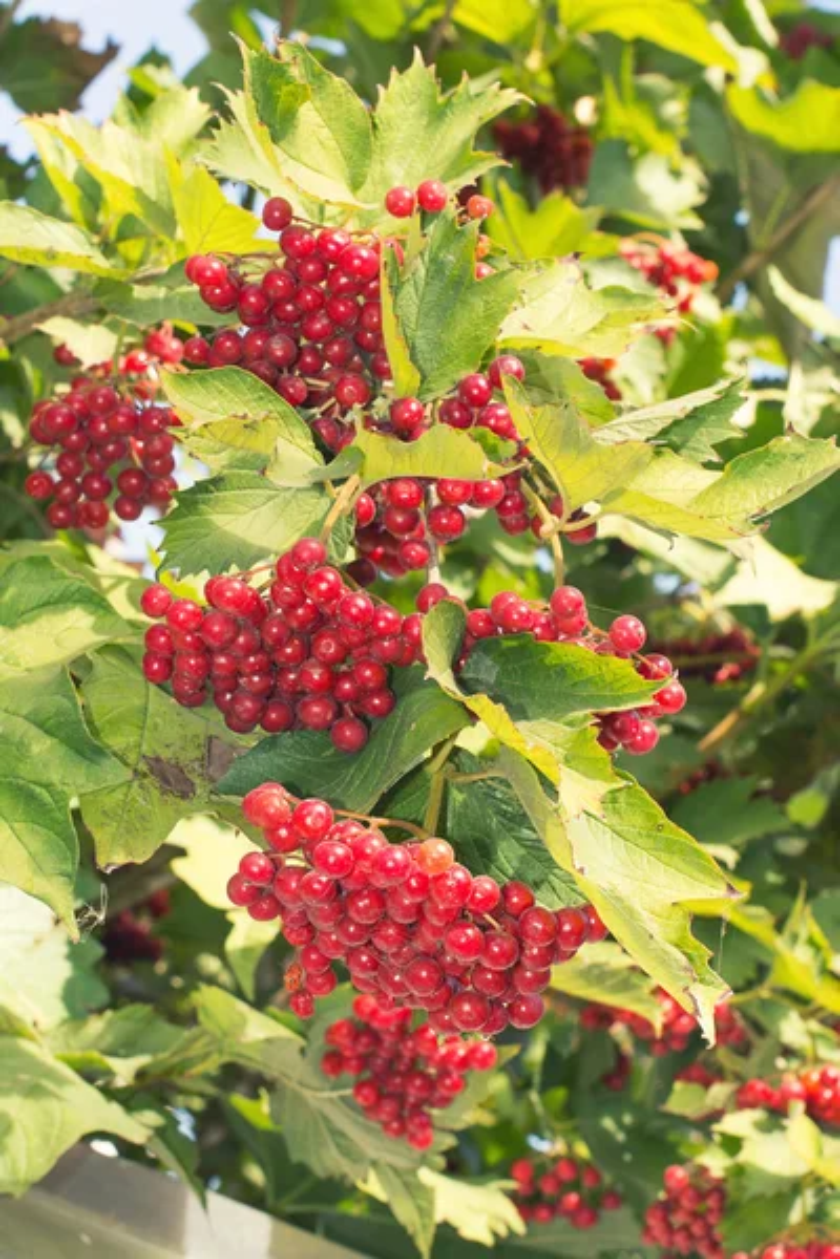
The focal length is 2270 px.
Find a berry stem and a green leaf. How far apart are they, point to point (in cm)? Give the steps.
Berry stem: pixel (437, 785), depth ≈ 52.7 cm
Green leaf: pixel (637, 882), depth ≈ 48.8 cm
Offset across the image ≈ 4.6 cm
Depth offset = 52.7 − 48.8 = 3.9 cm
Total distance = √(offset across the image² + depth offset²) = √(4.6² + 3.9²) = 6.0 cm
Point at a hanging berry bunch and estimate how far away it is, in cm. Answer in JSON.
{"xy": [400, 918], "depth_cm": 50.0}
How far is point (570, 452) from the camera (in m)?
0.519
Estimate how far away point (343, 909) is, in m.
0.509
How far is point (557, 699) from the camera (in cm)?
50.7
